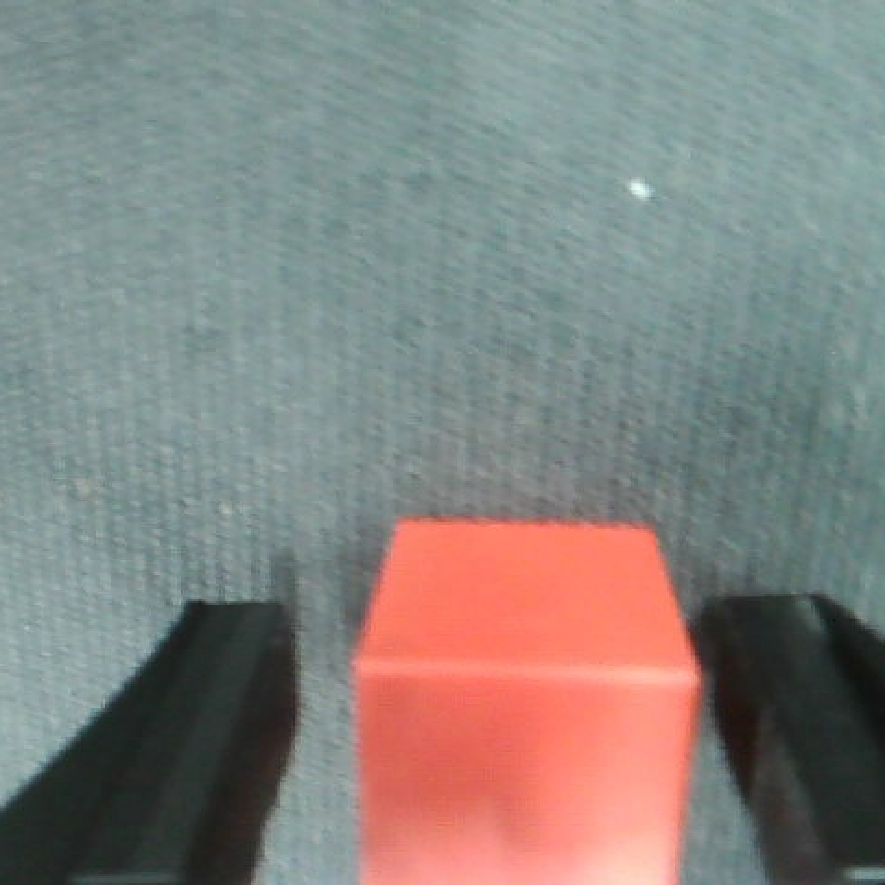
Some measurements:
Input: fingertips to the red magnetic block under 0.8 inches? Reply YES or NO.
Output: NO
